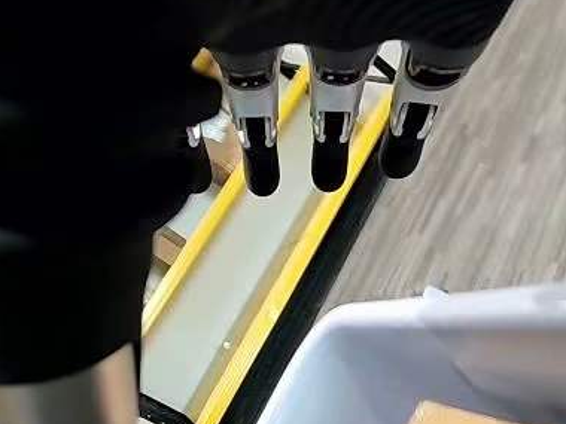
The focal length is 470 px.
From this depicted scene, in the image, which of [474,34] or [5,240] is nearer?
[5,240]

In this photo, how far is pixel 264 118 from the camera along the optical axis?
0.16 meters

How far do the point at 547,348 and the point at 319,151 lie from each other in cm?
11.3

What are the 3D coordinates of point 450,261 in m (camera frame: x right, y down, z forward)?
(0.418, 0.122, 1.148)

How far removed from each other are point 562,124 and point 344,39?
1247 mm

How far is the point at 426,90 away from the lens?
132 millimetres

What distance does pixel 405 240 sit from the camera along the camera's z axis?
4.430 ft

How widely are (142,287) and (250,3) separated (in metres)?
0.04

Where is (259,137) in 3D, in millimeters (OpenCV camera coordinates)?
(-8, -25, 163)

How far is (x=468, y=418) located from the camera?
0.581ft

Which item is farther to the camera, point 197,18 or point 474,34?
point 474,34

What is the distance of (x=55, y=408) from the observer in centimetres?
6.4

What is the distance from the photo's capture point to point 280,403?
0.926 ft

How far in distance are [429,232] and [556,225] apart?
1.182 feet

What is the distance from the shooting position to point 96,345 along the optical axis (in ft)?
0.21

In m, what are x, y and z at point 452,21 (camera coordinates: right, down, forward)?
(0.028, -0.031, 0.080)

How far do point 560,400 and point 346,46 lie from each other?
187 millimetres

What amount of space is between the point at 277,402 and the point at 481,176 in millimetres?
1123

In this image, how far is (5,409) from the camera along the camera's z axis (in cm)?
6.3

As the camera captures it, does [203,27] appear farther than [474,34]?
No

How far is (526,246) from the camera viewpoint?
0.98 metres
